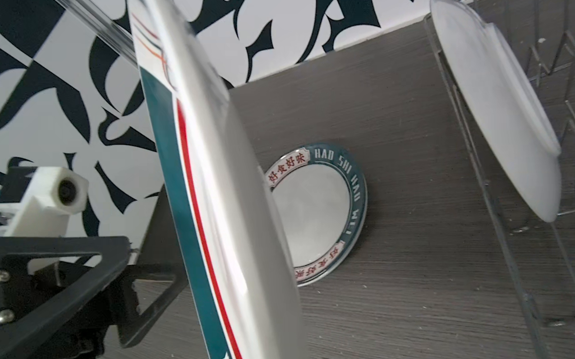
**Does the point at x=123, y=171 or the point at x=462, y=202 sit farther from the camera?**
point at x=123, y=171

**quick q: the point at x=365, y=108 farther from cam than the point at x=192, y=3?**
no

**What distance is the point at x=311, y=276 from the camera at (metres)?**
0.357

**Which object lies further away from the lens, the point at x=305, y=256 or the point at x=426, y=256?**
point at x=305, y=256

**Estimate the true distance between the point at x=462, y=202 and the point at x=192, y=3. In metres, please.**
0.593

